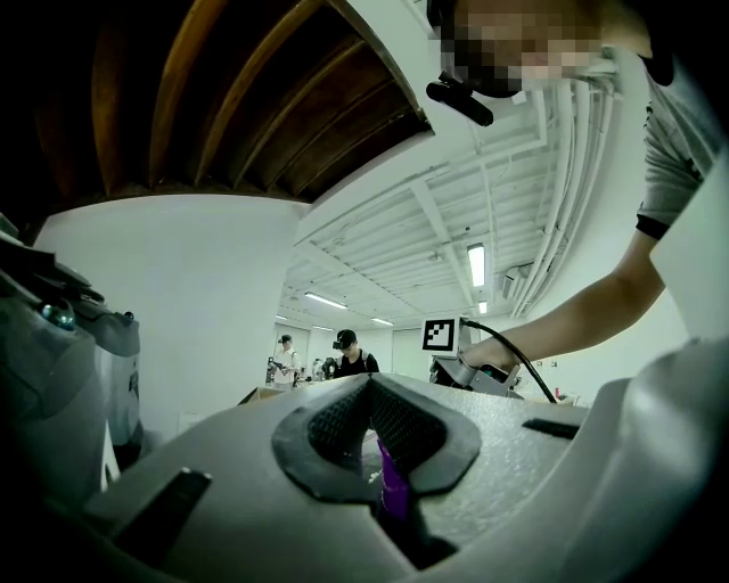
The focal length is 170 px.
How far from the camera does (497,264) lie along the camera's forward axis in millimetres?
2599

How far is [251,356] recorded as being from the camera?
112.0cm

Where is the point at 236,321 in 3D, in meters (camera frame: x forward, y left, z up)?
(1.046, 0.928, -0.217)

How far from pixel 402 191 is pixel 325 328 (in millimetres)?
4803

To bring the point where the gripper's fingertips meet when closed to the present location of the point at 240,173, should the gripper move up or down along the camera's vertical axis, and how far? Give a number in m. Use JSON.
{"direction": "up", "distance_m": 0.831}

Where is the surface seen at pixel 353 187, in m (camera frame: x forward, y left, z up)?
(1.294, 0.108, 0.861)

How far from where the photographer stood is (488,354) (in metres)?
0.217

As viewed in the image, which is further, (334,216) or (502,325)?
(502,325)

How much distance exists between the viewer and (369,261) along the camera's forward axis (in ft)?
9.462

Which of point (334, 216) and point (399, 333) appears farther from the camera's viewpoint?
point (399, 333)

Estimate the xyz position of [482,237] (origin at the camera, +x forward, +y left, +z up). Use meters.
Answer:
(1.763, -1.363, 0.637)

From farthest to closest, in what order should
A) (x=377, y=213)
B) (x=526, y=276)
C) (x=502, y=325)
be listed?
(x=502, y=325) → (x=526, y=276) → (x=377, y=213)

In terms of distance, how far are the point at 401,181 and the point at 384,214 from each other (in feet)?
2.183

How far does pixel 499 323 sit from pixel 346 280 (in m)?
4.409

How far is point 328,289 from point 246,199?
9.633ft

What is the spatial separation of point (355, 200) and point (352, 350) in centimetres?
139.0

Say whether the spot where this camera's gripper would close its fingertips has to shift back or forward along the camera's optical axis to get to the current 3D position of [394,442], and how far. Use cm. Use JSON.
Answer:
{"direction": "back", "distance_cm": 3.7}

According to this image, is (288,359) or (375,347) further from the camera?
(375,347)

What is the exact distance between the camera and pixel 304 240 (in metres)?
2.010

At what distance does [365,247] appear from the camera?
2537 millimetres

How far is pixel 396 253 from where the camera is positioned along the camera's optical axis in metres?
2.605

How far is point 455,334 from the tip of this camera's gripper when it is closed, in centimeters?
18.3

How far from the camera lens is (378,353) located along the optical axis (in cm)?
537.3

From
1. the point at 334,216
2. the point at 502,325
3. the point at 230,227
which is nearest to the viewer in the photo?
the point at 230,227

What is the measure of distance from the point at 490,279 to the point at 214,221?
3.800m

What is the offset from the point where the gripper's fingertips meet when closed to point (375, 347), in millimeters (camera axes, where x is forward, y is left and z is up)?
(5359, -271, -1803)

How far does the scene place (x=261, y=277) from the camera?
49.23 inches
